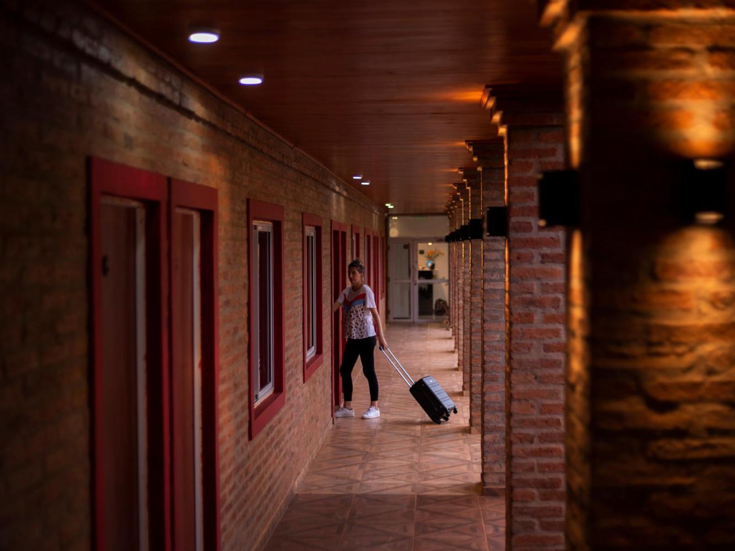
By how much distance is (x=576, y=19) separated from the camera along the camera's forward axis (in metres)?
2.51

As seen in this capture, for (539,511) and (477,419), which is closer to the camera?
(539,511)

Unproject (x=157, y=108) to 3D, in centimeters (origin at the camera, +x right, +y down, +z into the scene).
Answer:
(-96, -77, 409)

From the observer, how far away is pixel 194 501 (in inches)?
197

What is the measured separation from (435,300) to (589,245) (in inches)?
907

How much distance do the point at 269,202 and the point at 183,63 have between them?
2447 mm

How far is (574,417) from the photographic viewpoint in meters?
2.75

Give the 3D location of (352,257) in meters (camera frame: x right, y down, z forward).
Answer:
(-0.24, -0.29, 14.20)

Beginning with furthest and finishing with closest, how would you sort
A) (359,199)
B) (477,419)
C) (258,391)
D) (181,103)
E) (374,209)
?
(374,209)
(359,199)
(477,419)
(258,391)
(181,103)

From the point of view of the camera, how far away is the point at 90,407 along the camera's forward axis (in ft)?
10.5

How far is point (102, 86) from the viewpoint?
3405 mm

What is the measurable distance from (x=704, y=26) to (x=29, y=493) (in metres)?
2.43

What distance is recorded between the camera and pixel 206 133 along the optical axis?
4941mm

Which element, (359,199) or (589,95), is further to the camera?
(359,199)

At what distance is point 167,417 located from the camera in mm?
4223

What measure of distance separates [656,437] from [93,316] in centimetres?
195

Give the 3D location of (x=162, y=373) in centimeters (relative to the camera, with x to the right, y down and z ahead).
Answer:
(-95, 45, 415)

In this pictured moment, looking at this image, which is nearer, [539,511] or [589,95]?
[589,95]

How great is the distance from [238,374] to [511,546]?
1.97 metres

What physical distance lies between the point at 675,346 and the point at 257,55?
8.10 ft

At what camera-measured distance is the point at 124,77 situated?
363cm

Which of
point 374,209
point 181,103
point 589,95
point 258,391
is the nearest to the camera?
point 589,95

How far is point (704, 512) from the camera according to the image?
8.44 ft
